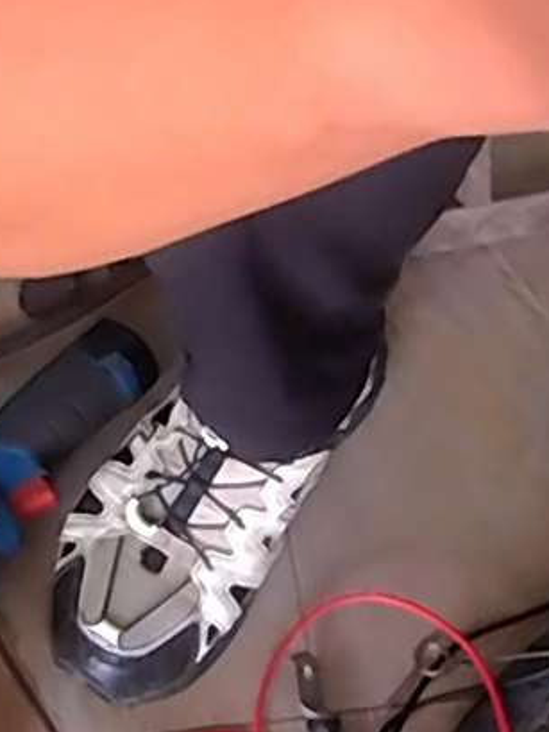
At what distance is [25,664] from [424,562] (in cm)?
23.1

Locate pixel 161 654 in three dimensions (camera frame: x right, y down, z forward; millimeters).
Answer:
(-57, 145, 508)

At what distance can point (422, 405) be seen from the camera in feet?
2.15

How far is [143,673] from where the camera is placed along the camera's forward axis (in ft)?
1.66

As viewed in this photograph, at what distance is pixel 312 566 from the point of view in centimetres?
57.6

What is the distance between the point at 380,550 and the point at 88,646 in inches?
7.17

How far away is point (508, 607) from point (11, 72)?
498mm

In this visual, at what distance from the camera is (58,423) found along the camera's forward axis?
580 millimetres

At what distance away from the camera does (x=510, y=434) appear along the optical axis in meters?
0.66

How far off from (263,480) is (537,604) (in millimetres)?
183

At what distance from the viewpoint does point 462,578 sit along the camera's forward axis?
59.4 centimetres

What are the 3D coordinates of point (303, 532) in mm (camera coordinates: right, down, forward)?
(16, 94, 584)

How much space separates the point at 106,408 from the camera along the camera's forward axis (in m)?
0.60

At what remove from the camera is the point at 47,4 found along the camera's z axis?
0.477ft

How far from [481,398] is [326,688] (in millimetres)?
217

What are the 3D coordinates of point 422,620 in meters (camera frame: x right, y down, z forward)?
(0.081, 0.141, 0.574)

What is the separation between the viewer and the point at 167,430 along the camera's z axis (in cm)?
54.8
